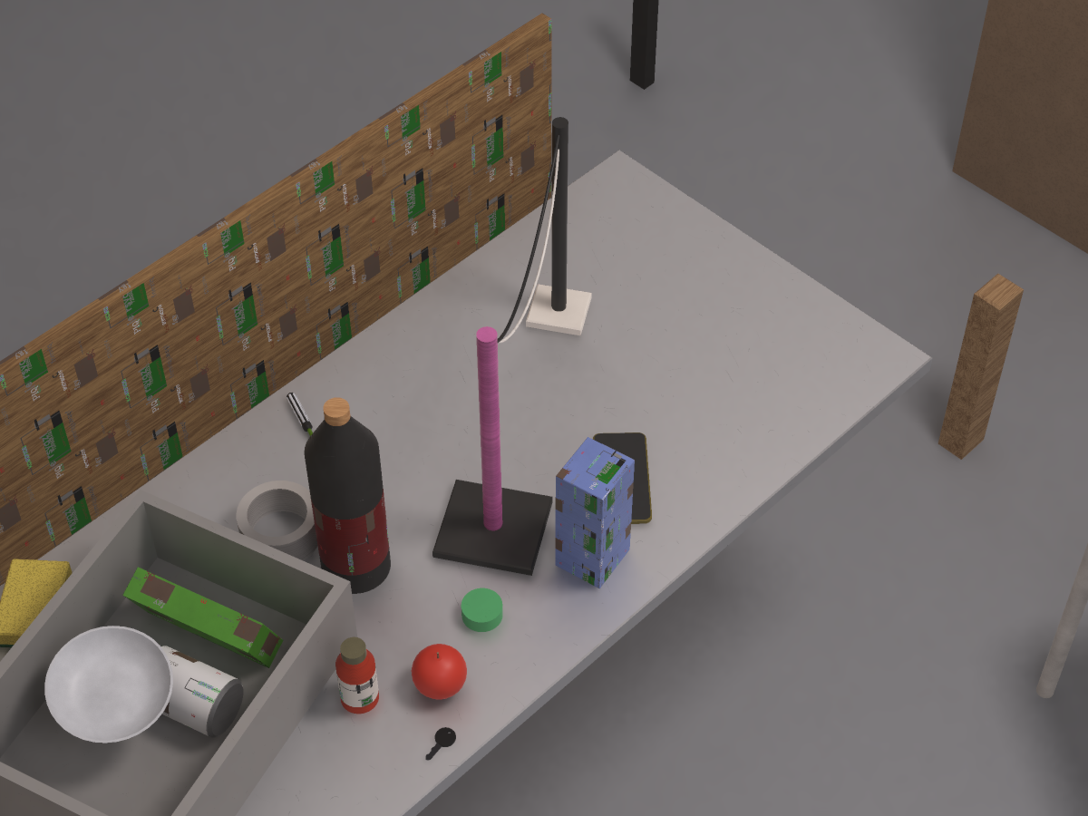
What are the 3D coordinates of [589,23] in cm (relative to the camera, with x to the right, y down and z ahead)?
(9.9, -82.8, 429.0)

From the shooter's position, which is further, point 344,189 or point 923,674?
point 923,674

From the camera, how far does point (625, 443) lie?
103.92 inches

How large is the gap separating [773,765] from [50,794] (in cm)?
131.4

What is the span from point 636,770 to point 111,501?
921 mm

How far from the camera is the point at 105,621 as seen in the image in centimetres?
246.2

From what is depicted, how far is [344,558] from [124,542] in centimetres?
26.8

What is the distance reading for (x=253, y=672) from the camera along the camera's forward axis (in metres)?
2.418

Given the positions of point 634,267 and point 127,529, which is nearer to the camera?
point 127,529

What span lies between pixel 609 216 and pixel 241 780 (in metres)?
1.057

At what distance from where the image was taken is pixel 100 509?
2.834m

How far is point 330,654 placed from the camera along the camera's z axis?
2.389 meters

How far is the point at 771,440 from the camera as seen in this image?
2.654m

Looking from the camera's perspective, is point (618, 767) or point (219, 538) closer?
point (219, 538)

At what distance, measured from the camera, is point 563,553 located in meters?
2.492

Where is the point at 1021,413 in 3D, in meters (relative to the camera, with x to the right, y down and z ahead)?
(0.859, 0.011, 3.587)

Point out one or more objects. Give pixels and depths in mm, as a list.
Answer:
- box [593, 511]: 2388 mm

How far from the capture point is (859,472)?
3.501 m
